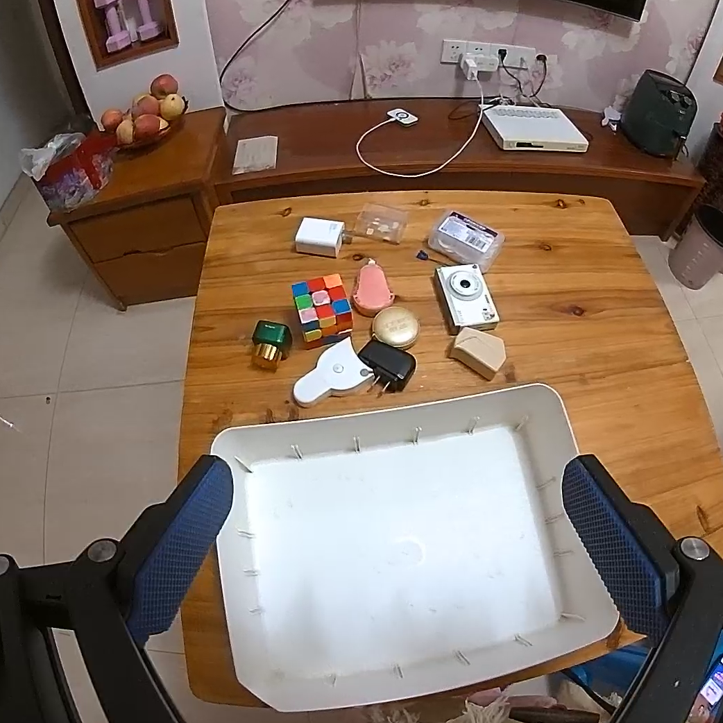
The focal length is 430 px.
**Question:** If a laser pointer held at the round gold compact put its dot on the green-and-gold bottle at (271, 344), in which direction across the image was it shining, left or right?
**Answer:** left

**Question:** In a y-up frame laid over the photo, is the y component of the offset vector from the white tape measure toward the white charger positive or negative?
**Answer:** positive

